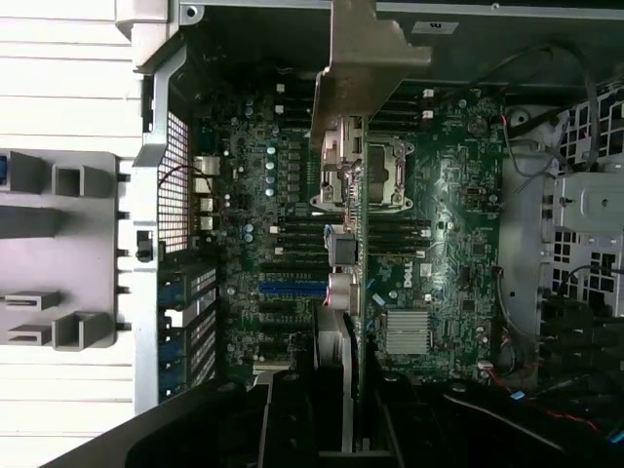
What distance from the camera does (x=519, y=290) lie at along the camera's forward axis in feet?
1.34

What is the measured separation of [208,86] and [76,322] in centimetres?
27.4

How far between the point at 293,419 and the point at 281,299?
1.013ft

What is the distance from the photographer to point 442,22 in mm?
267

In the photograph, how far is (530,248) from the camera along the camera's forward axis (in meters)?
0.41

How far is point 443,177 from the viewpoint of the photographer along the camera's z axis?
0.39m

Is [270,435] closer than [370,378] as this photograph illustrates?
Yes

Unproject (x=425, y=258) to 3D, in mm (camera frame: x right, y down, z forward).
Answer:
(117, 20, 391)

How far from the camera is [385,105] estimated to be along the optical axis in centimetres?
38.1

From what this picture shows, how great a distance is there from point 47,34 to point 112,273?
0.26m

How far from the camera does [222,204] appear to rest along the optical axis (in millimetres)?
383

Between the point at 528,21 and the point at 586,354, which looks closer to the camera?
the point at 528,21

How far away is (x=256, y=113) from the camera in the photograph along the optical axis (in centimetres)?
38.2

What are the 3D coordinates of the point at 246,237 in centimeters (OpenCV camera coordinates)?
(-6.4, -0.1, 37.9)

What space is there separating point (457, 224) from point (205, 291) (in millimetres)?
255

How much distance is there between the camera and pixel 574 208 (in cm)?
31.1

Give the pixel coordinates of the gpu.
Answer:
[348, 255]

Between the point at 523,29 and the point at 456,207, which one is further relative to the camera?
the point at 456,207
